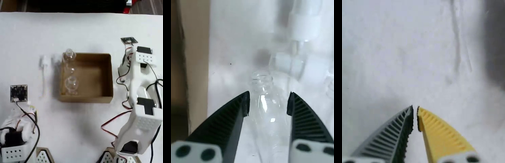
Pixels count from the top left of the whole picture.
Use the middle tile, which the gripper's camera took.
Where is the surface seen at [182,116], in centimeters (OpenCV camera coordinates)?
(-7.5, 3.8, 17.0)

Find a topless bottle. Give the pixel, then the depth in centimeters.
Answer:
[264, 89], 15.4 centimeters

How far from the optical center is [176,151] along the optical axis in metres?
0.074

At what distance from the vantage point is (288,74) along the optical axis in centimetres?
14.5

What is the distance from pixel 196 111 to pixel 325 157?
104mm

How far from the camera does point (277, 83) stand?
0.151 m

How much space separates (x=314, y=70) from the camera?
142 mm

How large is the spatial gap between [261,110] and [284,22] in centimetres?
9.2

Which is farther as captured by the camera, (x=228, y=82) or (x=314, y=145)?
(x=228, y=82)

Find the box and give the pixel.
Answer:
(194, 51)

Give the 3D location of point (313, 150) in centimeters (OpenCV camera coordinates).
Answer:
(3.0, 3.3, 7.3)

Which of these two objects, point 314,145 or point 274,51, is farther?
point 274,51

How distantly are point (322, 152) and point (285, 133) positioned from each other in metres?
0.112

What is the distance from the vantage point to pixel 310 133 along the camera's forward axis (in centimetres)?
8.7

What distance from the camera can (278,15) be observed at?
0.124 m

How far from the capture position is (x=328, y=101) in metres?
0.154

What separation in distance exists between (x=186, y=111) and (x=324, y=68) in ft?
0.485

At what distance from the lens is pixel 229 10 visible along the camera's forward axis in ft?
0.413

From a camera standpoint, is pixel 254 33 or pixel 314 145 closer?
pixel 314 145
